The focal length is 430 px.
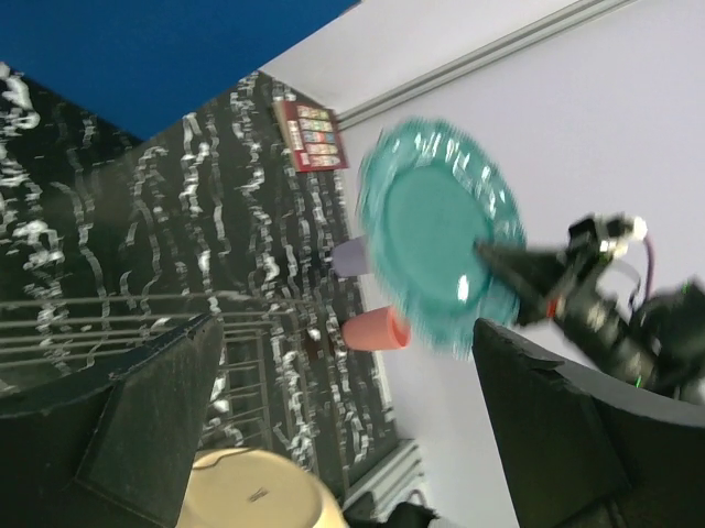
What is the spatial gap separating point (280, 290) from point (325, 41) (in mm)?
424

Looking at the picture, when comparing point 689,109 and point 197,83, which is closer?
point 197,83

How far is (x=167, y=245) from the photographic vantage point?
1.677 feet

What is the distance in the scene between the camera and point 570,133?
0.764 m

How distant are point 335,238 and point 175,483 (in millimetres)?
738

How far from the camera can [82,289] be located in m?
0.417

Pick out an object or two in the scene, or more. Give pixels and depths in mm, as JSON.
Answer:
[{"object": "lavender cup", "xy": [350, 256], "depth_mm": 782}]

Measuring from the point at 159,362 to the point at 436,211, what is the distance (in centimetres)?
33.1

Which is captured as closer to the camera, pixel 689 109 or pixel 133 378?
pixel 133 378

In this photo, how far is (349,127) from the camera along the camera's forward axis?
0.991 metres

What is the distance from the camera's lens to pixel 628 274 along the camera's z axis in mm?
722

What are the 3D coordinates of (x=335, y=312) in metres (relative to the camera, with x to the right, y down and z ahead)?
(-0.034, 0.081, 0.781)

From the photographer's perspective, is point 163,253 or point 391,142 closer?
point 391,142

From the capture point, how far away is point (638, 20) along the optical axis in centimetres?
71.0

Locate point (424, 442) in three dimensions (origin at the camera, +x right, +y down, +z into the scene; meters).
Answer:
(0.151, 0.374, 0.914)

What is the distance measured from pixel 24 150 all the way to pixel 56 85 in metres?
0.079

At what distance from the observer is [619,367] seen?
400 millimetres

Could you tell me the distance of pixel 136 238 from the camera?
1.569 ft
